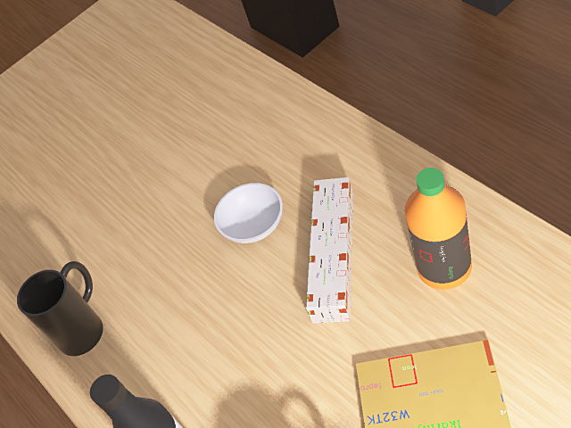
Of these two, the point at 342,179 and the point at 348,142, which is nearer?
the point at 342,179

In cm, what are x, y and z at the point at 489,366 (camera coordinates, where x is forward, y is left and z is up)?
(93.9, -23.1, -17.2)

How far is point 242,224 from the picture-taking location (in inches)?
45.51

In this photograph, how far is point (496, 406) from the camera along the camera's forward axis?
2.985 ft

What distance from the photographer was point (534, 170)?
72.65 inches

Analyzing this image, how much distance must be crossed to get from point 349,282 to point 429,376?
0.539 feet

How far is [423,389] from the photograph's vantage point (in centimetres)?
94.1

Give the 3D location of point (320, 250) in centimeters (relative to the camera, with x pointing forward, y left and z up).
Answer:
(105.5, -4.5, -4.6)

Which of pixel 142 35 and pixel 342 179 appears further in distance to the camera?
pixel 142 35

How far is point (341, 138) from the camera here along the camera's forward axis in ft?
3.969

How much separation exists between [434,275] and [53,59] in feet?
2.758

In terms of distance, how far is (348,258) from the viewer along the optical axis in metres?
1.056

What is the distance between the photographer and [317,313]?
1.020m

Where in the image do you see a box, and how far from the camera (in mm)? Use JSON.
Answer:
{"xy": [330, 251], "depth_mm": 1050}

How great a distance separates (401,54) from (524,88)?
1.108 feet

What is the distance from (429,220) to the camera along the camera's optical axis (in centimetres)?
92.2

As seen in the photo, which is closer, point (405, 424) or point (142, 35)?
point (405, 424)

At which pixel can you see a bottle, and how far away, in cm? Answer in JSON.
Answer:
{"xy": [438, 231], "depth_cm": 92.5}

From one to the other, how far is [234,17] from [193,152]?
1.236 meters
